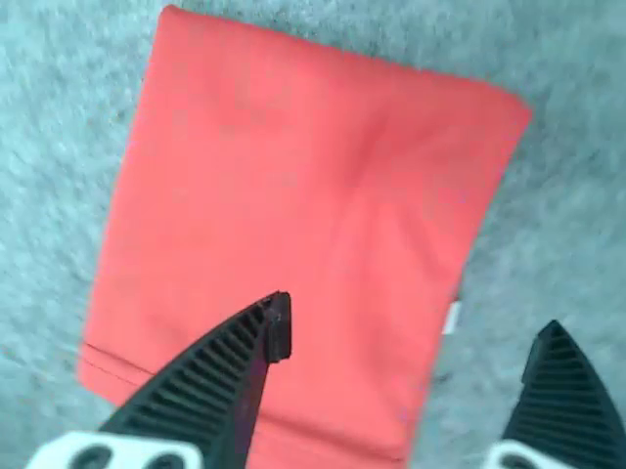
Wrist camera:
From the red shirt @ (304, 214), how far is the point at (395, 409)? Report lengths in millimeters. Roughly is fine. Tell me briefly.
Straight line: 100 millimetres.
Could you work out the distance between the point at (482, 385) and the point at (83, 31)? Report lengths in millimeters. Roughly is fine. Tell me briefly.
About 235 millimetres.
Is the camera more than 90 millimetres away from the red shirt @ (304, 214)? Reply YES or NO.
YES
Work out how far the point at (78, 166) is from the camera's viewpoint. Report lengths in millimeters. Roughly is fine. Answer in a sentence.
It's roughly 209 millimetres from the lens.
What distance is the point at (40, 267) from the camera at? Report lengths in millimeters. Roughly is fine. Tell me briefly.
Depth: 228 millimetres.
How far away from the viewer does the point at (395, 409) sit? Report lengths in millimeters. Roughly is fine. Answer in a sentence.
It's about 207 millimetres away.
